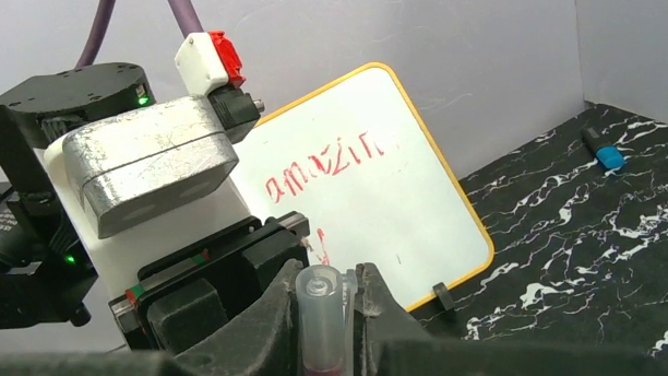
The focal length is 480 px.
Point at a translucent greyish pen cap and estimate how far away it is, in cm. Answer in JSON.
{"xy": [319, 282], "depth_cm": 11.8}
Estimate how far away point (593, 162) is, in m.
0.674
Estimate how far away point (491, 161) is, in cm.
77.1
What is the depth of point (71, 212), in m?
0.149
